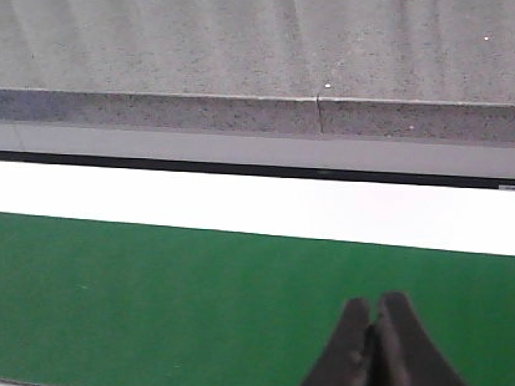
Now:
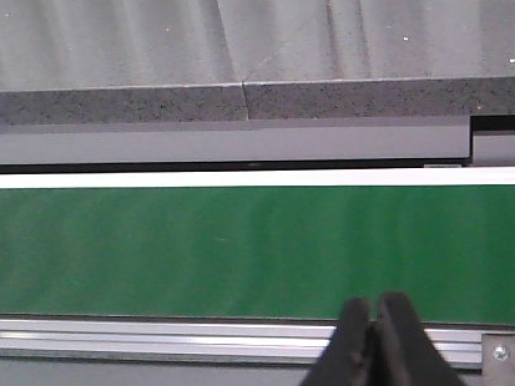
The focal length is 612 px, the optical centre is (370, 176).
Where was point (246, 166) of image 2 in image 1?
[316, 173]
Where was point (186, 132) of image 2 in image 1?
[258, 139]
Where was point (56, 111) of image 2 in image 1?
[133, 113]
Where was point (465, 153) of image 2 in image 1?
out of view
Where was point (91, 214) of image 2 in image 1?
[174, 264]
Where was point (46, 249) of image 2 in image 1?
[134, 310]
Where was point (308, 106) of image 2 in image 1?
[383, 124]
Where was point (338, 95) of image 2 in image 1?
[415, 115]
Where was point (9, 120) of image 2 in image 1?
[87, 118]
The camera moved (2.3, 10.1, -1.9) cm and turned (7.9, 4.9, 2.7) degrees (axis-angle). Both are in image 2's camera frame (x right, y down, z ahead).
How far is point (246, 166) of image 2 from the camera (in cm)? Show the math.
Same point in image 1: (316, 173)
Lens distortion: small
With the camera's turn undone = (316, 173) rotated by (-7.9, -4.9, -2.7) degrees = (264, 262)
Disparity in y = 262 − 166 = 96 px
Pixels from centre = 262 − 176 = 86 px
Depth = (focal length × move down − pixels from centre × move ahead) / disparity = (612 × 10.1 − 86 × (-1.9)) / 96 = (6181.2 − (-163.4)) / 96 = 6344.6 / 96 = 66.1 cm
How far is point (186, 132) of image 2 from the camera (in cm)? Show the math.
Same point in image 1: (258, 139)
Lens distortion: small
With the camera's turn undone = (258, 139) rotated by (-7.9, -4.9, -2.7) degrees = (203, 230)
Disparity in y = 230 − 132 = 98 px
Pixels from centre = 230 − 176 = 54 px
Depth = (focal length × move down − pixels from centre × move ahead) / disparity = (612 × 10.1 − 54 × (-1.9)) / 98 = (6181.2 − (-102.6)) / 98 = 6283.8 / 98 = 64.1 cm
